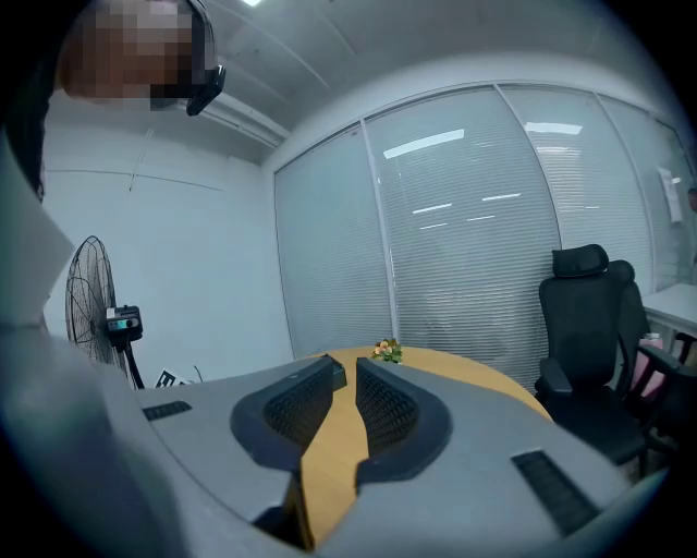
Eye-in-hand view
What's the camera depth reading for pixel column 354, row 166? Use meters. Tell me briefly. Roughly 1.164 metres.
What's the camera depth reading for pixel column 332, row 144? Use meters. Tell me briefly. Roughly 1.252 metres.
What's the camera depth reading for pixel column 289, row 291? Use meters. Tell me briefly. Roughly 1.609 metres.
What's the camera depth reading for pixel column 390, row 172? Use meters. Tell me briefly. Roughly 1.027 metres.
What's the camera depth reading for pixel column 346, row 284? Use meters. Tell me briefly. Roughly 1.263 metres.
